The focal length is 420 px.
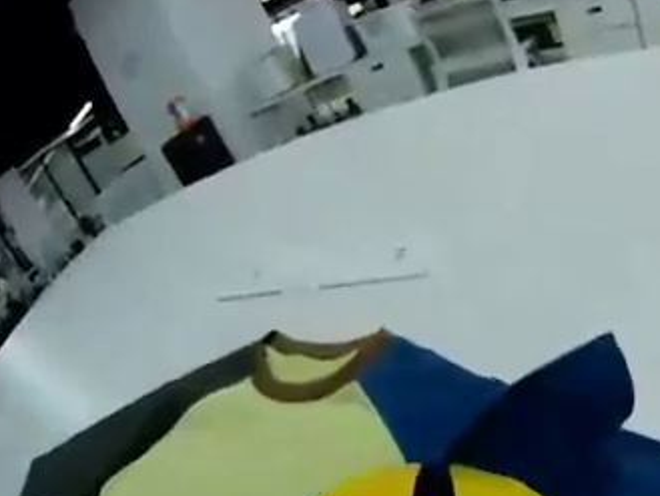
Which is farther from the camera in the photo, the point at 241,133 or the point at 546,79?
the point at 241,133

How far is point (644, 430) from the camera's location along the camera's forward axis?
157mm

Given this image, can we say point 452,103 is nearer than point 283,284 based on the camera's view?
No

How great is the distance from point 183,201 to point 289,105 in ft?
7.217

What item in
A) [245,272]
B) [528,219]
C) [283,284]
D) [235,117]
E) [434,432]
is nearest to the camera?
[434,432]

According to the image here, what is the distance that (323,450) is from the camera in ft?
0.803

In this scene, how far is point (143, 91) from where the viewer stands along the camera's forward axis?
119.04 inches

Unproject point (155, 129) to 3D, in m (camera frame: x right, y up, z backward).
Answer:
(-1.446, 0.945, -3.158)

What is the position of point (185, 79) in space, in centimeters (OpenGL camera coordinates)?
(-110.3, 121.4, -282.5)

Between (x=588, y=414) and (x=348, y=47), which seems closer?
(x=588, y=414)

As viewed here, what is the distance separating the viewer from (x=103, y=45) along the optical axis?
114.86 inches

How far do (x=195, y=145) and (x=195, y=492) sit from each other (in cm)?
269.9

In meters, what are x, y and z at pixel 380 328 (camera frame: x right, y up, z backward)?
(0.039, -0.064, -0.334)

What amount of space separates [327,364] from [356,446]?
3.49 inches

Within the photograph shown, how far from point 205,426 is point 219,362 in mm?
94

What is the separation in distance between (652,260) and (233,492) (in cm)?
33.6

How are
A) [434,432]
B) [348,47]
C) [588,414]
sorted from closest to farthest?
[588,414], [434,432], [348,47]

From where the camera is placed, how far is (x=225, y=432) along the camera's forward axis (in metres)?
0.303

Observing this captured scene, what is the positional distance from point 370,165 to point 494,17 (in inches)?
64.82

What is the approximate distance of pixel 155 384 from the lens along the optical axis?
1.461 ft

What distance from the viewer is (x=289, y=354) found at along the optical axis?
35.6cm

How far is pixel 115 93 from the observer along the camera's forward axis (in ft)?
10.394

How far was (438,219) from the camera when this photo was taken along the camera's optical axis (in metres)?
0.419
